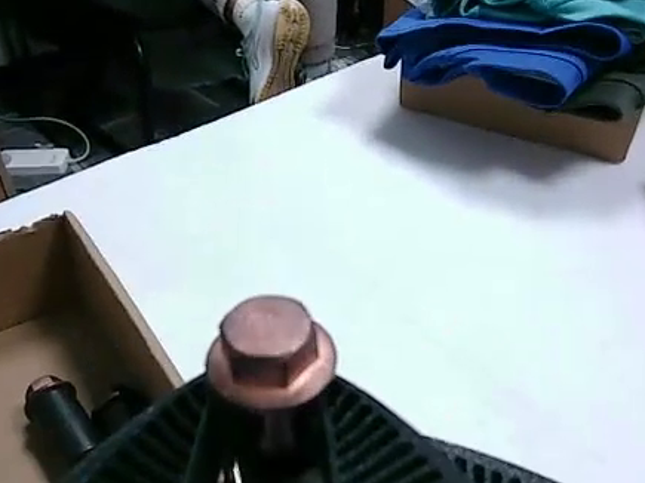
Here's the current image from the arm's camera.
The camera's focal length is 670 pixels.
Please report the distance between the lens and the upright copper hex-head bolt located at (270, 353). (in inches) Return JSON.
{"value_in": 4.3}
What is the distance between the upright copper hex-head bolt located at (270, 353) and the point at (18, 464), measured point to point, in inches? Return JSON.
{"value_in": 7.2}
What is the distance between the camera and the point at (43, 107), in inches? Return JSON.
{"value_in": 55.5}
